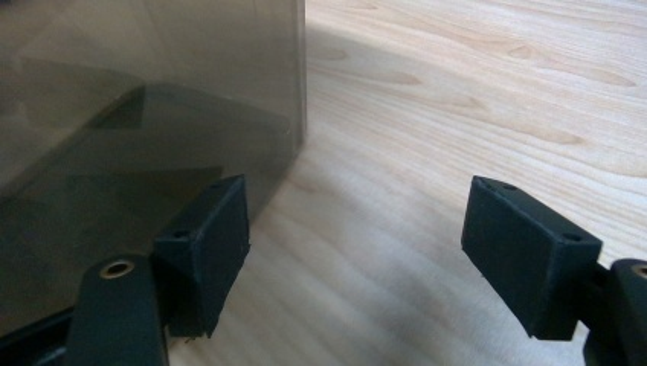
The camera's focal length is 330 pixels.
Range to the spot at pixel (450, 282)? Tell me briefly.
Somewhere near 120 mm.
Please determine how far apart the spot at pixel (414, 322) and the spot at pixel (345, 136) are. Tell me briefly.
About 92 mm apart.
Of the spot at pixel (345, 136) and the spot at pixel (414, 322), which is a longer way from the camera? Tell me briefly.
I'd go with the spot at pixel (345, 136).
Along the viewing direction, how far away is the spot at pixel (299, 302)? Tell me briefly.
I'd estimate 119 mm.
